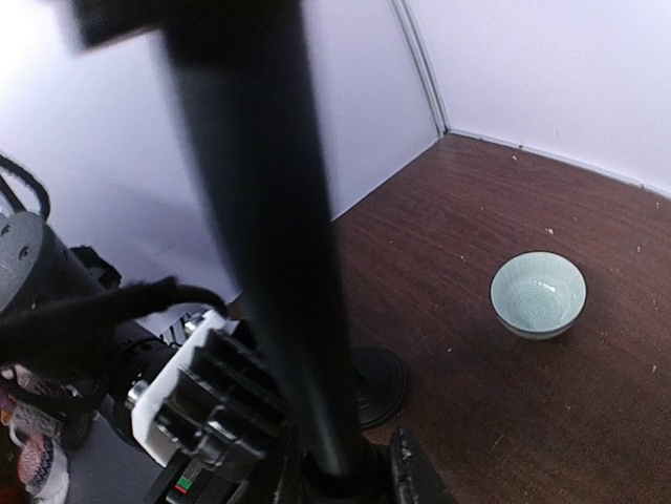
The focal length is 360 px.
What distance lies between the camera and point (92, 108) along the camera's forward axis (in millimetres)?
439

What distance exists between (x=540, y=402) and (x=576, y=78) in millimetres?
497

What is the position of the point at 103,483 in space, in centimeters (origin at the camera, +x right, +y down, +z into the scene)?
(-40.9, 40.2, 42.5)

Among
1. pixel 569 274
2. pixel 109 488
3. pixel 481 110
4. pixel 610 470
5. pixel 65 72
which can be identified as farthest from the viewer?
pixel 481 110

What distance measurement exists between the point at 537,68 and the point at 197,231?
0.680 metres

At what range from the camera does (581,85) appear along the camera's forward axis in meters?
0.450

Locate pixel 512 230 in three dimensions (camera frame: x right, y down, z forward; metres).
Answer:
(0.260, -0.029, 0.497)

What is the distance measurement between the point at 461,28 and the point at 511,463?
0.711 meters

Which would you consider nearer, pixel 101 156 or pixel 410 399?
pixel 410 399

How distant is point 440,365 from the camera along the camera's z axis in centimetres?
39.7

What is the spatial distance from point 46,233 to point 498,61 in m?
0.708

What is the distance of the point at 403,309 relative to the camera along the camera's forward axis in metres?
0.482

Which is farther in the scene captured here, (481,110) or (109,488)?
(481,110)

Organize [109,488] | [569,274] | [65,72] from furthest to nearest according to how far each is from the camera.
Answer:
[109,488] → [65,72] → [569,274]

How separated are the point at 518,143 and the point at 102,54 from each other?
0.783 meters

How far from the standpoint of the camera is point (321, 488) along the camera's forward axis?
0.074 meters

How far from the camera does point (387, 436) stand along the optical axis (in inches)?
14.15

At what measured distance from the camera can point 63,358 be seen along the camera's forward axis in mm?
112

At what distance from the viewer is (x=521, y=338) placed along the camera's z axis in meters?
0.375

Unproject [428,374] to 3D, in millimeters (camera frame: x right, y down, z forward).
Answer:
(104, 147, 396)

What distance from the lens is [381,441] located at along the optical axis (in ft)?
1.175

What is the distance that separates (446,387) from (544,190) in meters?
0.371

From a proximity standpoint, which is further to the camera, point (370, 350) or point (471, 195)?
point (471, 195)
